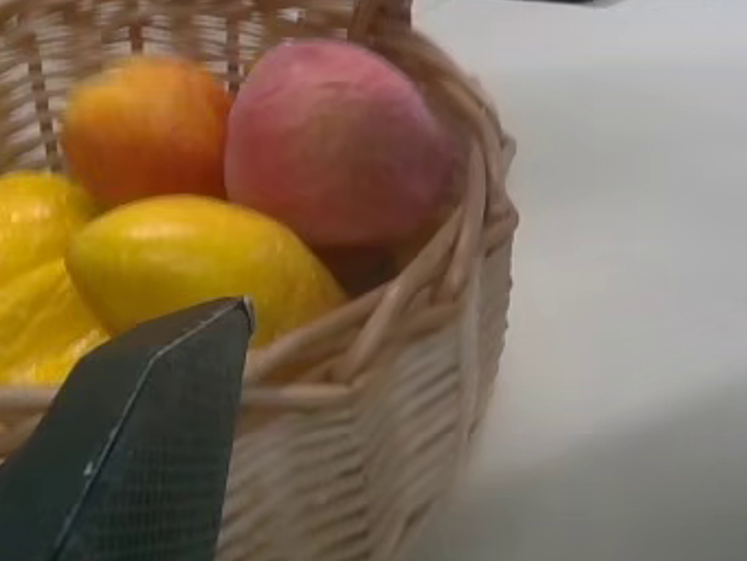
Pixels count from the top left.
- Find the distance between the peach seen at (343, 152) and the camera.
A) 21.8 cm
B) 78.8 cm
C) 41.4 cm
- A
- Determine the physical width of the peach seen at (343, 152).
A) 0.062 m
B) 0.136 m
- A
